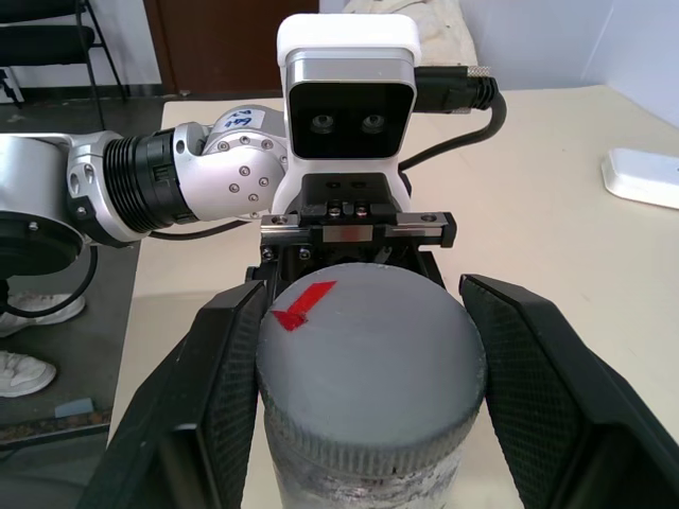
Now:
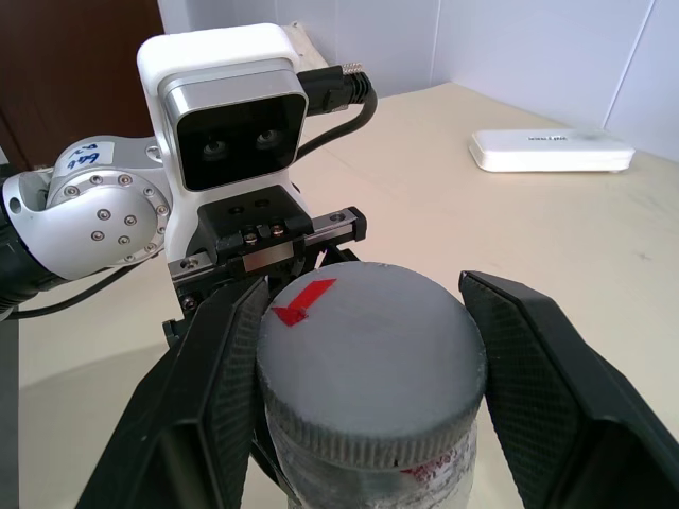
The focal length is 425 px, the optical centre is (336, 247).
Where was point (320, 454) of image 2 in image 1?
on the gripper
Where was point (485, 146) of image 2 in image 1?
[619, 167]
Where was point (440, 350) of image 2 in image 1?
moved
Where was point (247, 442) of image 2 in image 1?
on the gripper
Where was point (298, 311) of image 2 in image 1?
on the gripper
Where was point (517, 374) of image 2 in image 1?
on the gripper
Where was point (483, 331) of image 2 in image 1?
on the gripper
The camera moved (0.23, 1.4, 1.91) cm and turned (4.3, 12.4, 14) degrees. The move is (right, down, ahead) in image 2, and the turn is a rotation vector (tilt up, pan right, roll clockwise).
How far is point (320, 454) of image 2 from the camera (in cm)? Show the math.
Same point in image 1: it moves with the camera, so can't triangulate
Estimated depth ≈ 7.4 cm
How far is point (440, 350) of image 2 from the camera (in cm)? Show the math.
Same point in image 1: it moved, so can't triangulate
Estimated depth ≈ 8.4 cm
